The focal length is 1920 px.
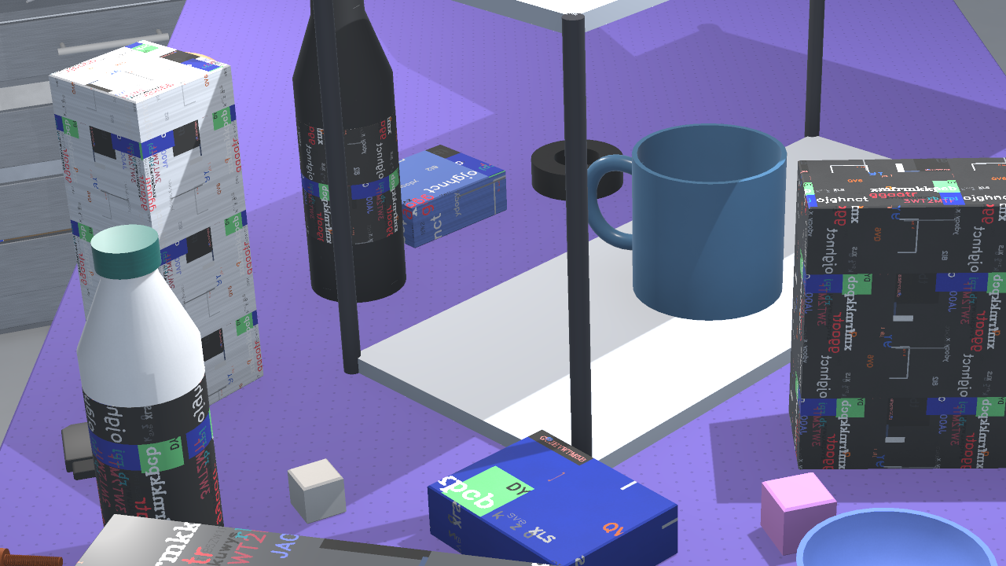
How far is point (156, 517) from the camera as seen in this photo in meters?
0.89

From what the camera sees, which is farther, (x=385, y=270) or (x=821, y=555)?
(x=385, y=270)

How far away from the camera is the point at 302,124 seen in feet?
3.74

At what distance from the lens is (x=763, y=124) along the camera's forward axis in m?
1.41

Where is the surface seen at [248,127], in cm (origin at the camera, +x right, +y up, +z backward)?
(-19.1, 11.7, -144.2)

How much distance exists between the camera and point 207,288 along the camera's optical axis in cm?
104.7

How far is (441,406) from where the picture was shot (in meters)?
1.05

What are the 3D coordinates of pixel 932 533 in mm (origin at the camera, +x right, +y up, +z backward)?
(202, -118, -900)

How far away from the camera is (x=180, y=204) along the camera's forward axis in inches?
39.93

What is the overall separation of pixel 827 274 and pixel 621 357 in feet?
0.59

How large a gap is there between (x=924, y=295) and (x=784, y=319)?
0.18 m

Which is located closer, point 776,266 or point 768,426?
point 768,426

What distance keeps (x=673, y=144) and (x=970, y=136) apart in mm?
318

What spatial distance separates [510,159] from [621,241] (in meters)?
0.22

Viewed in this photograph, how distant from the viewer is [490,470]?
949mm

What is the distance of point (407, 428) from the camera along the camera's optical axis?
41.15 inches

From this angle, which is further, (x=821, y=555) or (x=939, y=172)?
(x=939, y=172)
